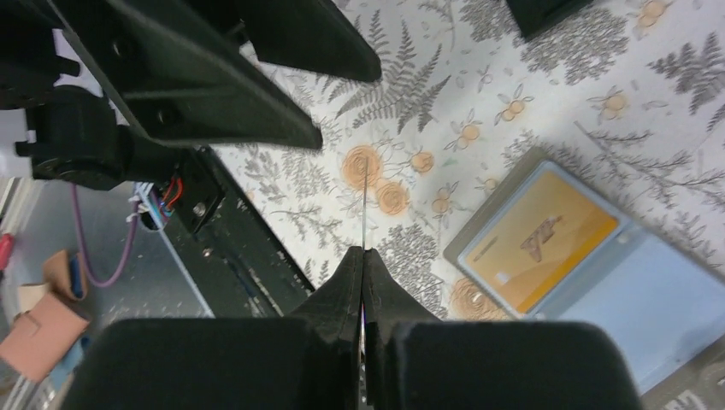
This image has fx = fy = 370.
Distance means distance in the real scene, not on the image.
Between pixel (457, 120) and pixel (238, 165), the distance is 24.3 cm.
Pixel (38, 254) sits 64.2 cm from the camera.
Of pixel (238, 165) and pixel (457, 120), the lower depth value goes to pixel (457, 120).
The distance from pixel (663, 236) to pixel (38, 254) is 86.8 cm.
Pixel (81, 90) lies at roughly 33.8 cm from the camera.
In this image, the depth of pixel (531, 262) is roughly 25.0 cm.
